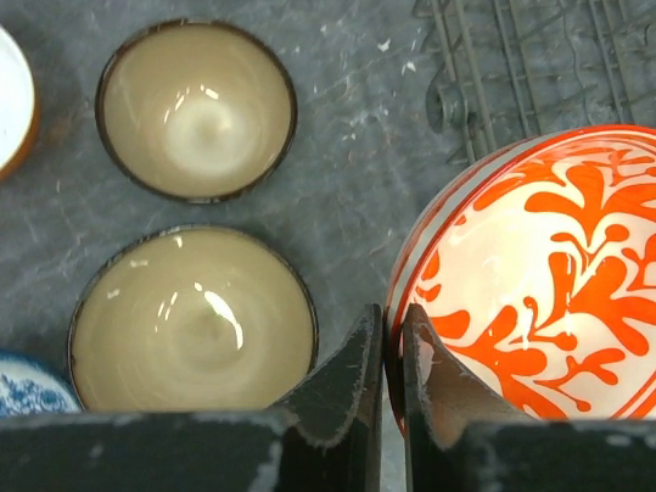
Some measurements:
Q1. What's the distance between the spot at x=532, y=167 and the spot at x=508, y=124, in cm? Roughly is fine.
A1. Roughly 26 centimeters in a straight line.

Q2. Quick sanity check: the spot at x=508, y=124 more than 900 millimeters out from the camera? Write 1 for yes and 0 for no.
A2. 0

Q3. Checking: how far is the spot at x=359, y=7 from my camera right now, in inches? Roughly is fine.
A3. Looks like 16 inches.

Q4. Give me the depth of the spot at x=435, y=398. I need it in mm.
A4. I'd say 81 millimeters.

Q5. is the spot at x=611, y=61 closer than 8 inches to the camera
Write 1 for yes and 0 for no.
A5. 0

